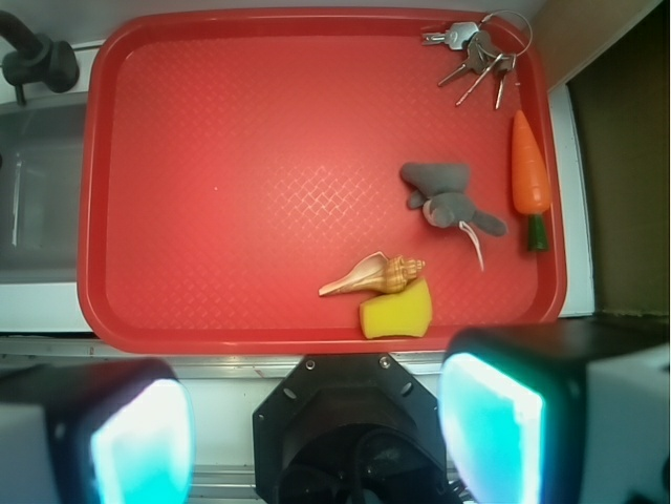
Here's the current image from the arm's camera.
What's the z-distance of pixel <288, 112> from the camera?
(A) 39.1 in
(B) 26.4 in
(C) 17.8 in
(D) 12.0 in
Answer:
(D) 12.0 in
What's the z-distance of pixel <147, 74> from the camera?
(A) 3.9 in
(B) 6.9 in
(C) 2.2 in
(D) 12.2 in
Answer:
(D) 12.2 in
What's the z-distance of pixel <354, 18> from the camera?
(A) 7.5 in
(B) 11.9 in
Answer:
(B) 11.9 in
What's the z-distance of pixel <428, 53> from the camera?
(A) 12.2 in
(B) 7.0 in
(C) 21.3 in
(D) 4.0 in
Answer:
(A) 12.2 in
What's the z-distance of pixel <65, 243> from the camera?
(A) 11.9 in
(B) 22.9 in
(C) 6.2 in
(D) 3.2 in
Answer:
(A) 11.9 in
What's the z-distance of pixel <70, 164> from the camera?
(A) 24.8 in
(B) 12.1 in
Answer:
(B) 12.1 in
